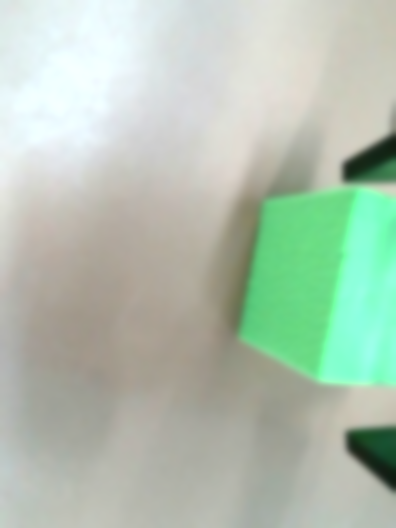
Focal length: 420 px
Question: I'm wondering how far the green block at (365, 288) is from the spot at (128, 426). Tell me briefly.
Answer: The distance is about 4.1 inches.

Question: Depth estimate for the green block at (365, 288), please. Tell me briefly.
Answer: 4.9 inches, roughly.

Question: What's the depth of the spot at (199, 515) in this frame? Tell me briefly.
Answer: Approximately 6.9 inches.

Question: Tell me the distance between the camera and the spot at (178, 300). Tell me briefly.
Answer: Around 6.5 inches.

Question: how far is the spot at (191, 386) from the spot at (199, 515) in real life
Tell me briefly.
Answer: 2.3 inches or so.

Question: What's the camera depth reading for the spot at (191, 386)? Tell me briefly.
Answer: Roughly 6.7 inches from the viewpoint.

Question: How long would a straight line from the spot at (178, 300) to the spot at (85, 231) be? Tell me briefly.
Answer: I'd say 1.7 inches.

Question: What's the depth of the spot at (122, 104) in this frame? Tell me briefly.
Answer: It's roughly 6.1 inches from the lens.

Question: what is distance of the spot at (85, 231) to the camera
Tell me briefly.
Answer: About 6.0 inches.

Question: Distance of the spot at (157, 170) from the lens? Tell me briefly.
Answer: I'd estimate 6.3 inches.

